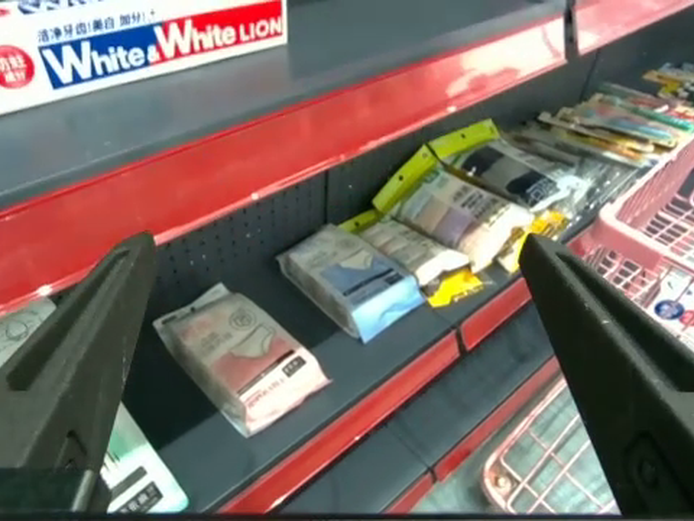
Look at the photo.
- How far away does the point at (x=93, y=35) sit from the point where this was shot?
A. 228 millimeters
B. 492 millimeters
- A
- Which is further off, the point at (x=359, y=220) or the point at (x=233, y=440)?
A. the point at (x=233, y=440)
B. the point at (x=359, y=220)
- B
- distance camera the point at (x=454, y=459)
A. 505 millimeters
B. 1668 millimeters
C. 918 millimeters
D. 3034 millimeters
- C
- how far away is the point at (x=81, y=58) from the camera in this shot
A. 113 millimeters
B. 55 millimeters
C. 230 millimeters
D. 471 millimeters
- C
- Is the point at (x=346, y=216) at less than 500 millimeters from the camera?
A. No
B. Yes
- A
